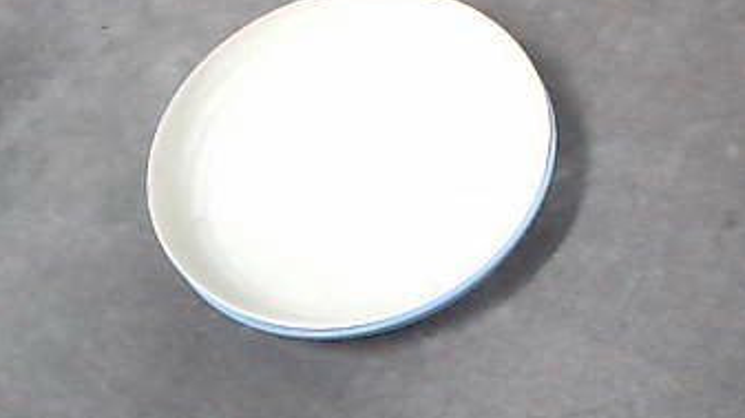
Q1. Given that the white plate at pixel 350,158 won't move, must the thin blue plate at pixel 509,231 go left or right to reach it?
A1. Left

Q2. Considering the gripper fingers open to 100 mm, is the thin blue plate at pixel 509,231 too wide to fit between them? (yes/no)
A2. Yes

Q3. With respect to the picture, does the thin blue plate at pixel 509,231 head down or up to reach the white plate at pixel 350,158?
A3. Up

